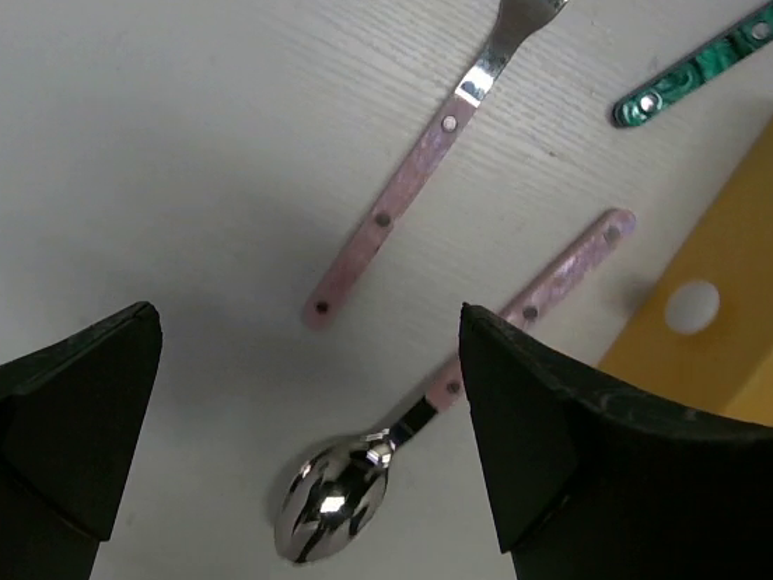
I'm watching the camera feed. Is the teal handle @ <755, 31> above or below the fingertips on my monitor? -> In the image, the teal handle @ <755, 31> is above the fingertips.
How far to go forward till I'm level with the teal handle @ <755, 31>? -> Along the tool axis, the teal handle @ <755, 31> sits beyond the tool tip by 0.118 m.
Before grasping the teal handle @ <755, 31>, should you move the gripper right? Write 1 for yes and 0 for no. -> 1
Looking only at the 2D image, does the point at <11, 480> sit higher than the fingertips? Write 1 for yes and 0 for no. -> 0.
